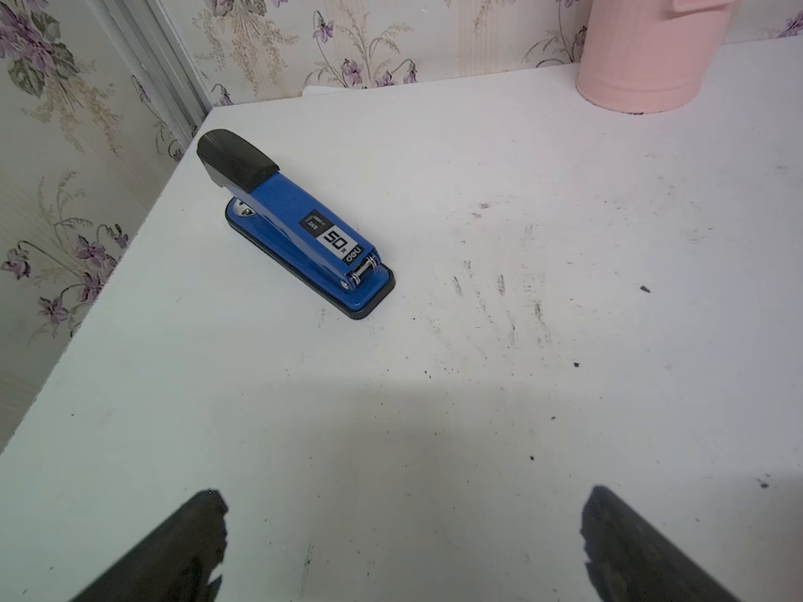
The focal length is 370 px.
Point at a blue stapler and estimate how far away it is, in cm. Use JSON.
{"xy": [280, 218], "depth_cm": 21.0}
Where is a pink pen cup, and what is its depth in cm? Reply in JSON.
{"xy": [660, 17], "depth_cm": 23.5}
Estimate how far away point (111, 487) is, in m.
0.184
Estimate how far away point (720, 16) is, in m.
0.236
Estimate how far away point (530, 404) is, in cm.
17.5
